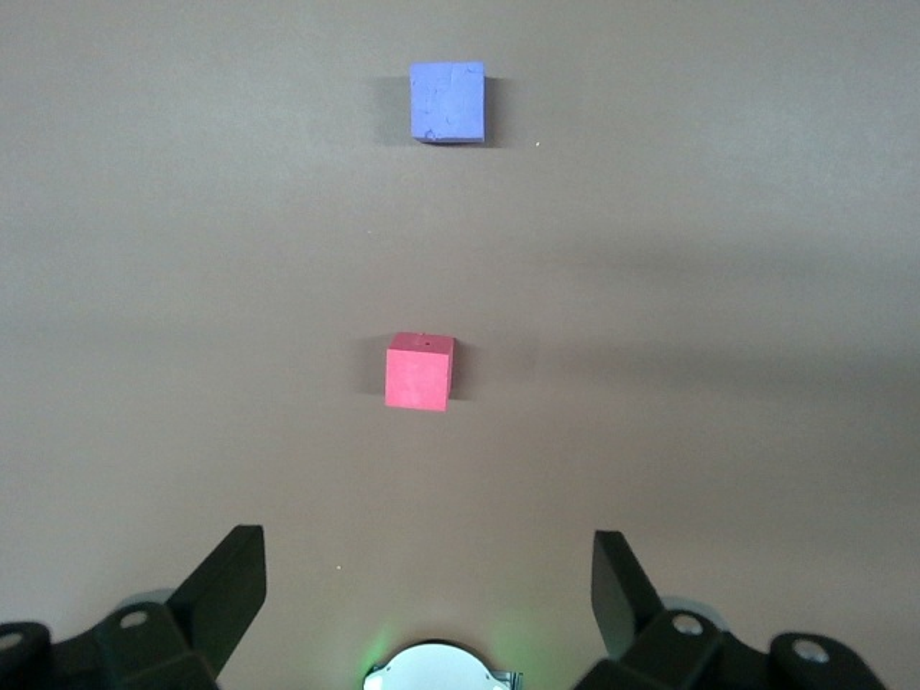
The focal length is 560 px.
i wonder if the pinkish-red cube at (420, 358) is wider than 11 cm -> No.
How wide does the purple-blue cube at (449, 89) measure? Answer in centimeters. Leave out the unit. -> 6.0
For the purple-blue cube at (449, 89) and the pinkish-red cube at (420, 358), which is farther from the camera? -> pinkish-red cube
